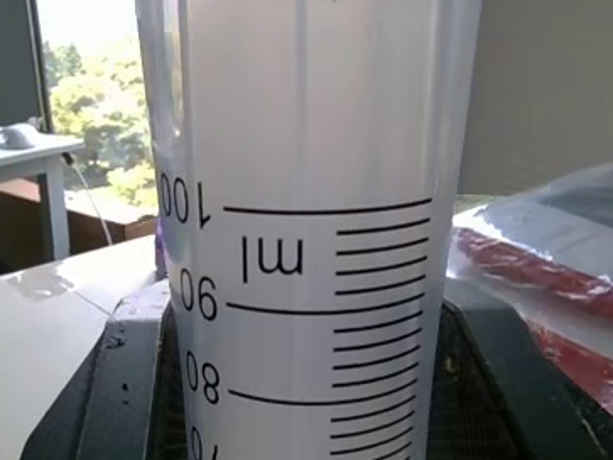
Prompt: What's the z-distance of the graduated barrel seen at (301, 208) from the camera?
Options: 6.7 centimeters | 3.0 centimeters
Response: 6.7 centimeters

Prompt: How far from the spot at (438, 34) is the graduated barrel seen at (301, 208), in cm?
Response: 2.1 centimeters

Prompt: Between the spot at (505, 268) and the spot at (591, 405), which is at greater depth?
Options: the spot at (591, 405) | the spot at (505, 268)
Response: the spot at (505, 268)

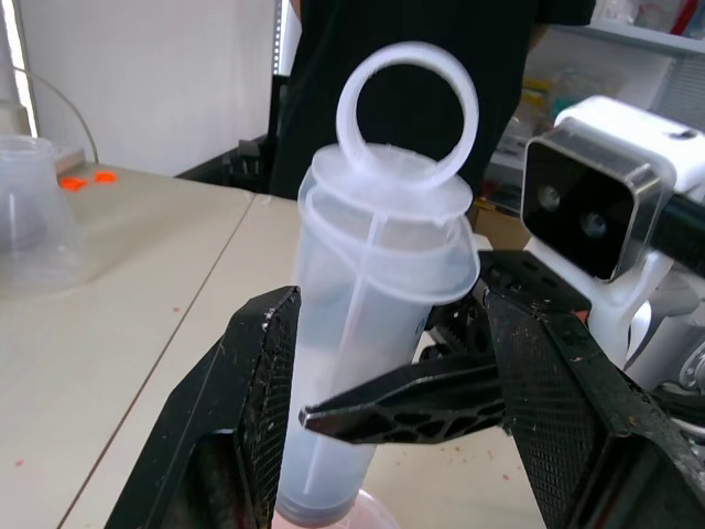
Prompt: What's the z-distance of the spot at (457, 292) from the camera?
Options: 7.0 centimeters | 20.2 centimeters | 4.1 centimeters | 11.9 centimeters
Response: 11.9 centimeters

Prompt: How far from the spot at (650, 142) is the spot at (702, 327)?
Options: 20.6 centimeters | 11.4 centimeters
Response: 11.4 centimeters

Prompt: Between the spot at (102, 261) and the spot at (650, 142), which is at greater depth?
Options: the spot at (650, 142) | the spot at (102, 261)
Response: the spot at (102, 261)

